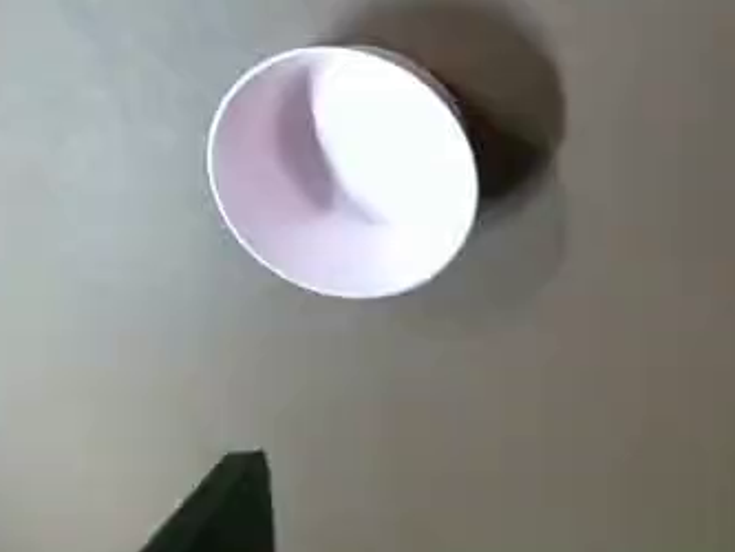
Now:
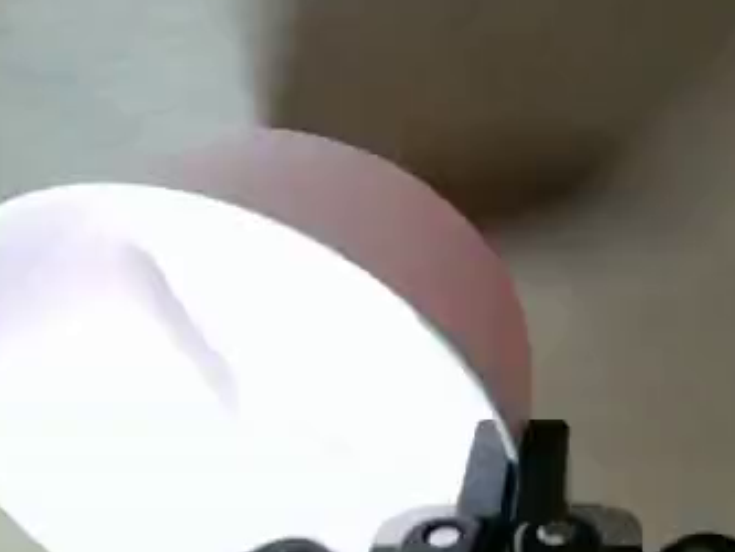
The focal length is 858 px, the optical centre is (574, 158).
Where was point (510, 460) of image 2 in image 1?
on the gripper
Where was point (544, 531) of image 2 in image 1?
on the gripper
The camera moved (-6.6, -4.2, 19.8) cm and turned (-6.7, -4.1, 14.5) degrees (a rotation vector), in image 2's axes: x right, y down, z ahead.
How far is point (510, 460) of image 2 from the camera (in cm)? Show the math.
Match in image 1: it moves with the camera, so can't triangulate
Estimated depth ≈ 13.2 cm
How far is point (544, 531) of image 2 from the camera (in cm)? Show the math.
Match in image 1: it moves with the camera, so can't triangulate
Estimated depth ≈ 10.8 cm
